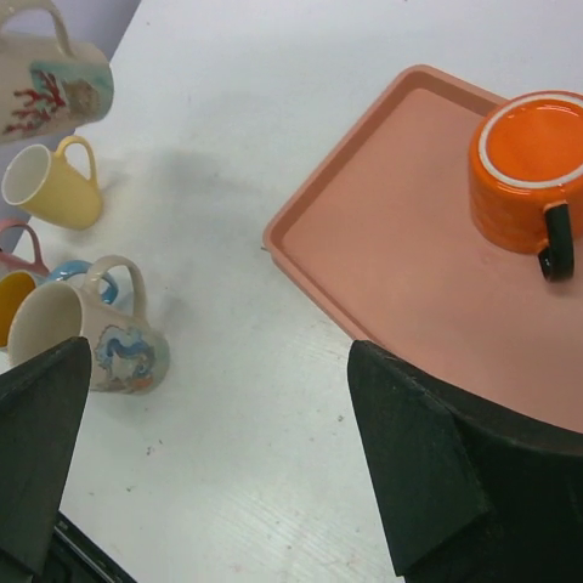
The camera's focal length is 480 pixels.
(1) In the camera view, is neither 'the gripper is left of the black handle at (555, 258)' nor 'the black handle is right of the gripper' false?
(A) yes
(B) no
Solution: (A) yes
(2) If the robot was trying to centre the black handle, did its aim overshoot to the left?
(A) yes
(B) no
Solution: (A) yes
